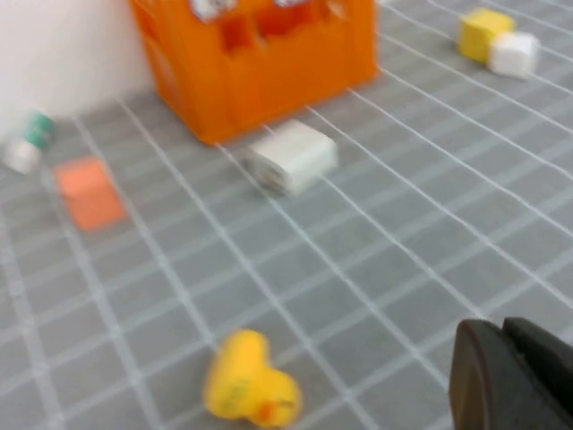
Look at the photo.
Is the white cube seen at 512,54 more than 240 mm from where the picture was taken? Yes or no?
Yes.
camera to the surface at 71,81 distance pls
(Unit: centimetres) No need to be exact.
Somewhere near 55 cm.
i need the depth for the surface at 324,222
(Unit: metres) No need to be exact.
0.40 m from the camera.
